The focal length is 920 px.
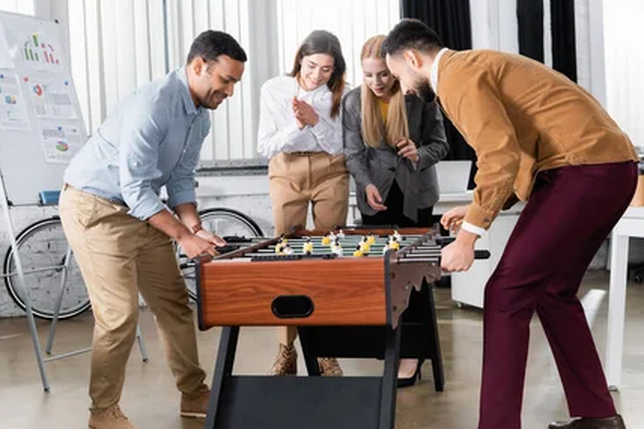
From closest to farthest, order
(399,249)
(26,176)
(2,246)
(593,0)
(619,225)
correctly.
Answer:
(399,249), (619,225), (26,176), (2,246), (593,0)

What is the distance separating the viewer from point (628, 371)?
4.04 m

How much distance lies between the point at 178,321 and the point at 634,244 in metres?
4.89

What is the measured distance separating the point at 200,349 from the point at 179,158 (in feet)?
5.71

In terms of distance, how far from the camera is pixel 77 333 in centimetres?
565

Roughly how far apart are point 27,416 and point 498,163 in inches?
87.9

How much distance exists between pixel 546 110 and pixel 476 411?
130 cm

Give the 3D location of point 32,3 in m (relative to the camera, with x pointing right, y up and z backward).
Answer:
(-1.95, 1.42, -6.18)

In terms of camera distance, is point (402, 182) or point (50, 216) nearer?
point (402, 182)

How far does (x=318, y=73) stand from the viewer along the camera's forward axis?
12.3 ft

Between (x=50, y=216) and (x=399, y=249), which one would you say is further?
(x=50, y=216)

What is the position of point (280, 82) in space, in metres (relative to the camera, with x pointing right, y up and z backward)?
(-0.18, 0.58, -4.03)

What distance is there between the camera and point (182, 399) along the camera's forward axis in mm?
3607

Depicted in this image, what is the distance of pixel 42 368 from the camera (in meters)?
4.14

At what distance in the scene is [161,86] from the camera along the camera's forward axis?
10.3ft

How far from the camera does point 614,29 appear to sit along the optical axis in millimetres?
7409

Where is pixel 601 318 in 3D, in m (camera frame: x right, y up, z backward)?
(1.63, -0.61, -5.35)

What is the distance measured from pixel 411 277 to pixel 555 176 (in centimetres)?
58

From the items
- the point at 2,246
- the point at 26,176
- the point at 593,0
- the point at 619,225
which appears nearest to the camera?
the point at 619,225

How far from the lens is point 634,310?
5529 millimetres

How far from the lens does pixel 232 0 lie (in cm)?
650

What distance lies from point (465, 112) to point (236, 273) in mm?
809
